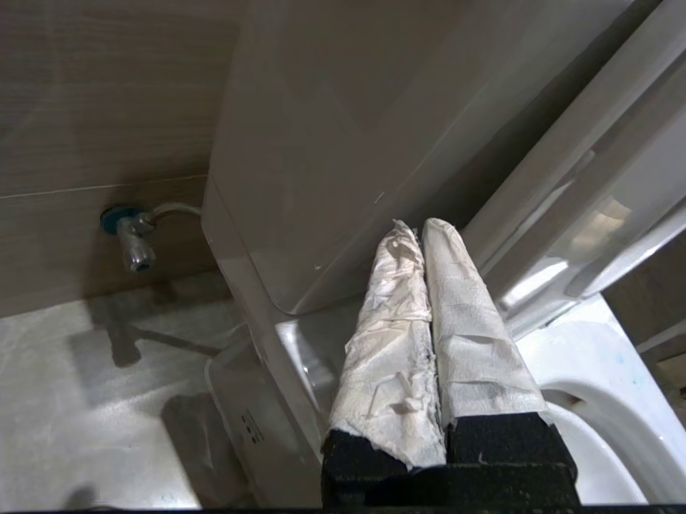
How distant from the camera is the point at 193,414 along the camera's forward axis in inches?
28.76

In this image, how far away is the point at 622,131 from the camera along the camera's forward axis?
0.162 metres

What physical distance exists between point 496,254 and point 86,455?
26.41 inches

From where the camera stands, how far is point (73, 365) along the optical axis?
2.334ft

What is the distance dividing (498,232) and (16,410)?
0.723 meters

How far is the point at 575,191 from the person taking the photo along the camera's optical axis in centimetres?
18.2

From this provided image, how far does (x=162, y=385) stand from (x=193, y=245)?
22.4cm

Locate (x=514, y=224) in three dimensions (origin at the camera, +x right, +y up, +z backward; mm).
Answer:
(76, 14, -200)

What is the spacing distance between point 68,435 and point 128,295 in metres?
0.228

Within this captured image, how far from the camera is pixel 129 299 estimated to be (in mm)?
788

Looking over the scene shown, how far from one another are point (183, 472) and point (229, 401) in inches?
4.52

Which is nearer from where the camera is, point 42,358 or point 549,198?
point 549,198

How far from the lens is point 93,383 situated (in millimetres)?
706

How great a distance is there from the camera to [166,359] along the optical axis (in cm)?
75.8

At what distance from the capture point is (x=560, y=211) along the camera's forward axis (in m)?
0.187

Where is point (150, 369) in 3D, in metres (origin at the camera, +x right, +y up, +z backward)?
(-0.300, -0.176, -0.742)

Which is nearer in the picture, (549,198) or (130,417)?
(549,198)

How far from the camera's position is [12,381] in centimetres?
67.6

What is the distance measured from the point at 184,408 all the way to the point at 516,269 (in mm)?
658

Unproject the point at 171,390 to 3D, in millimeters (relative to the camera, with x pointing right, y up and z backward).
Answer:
(-265, -209, -735)
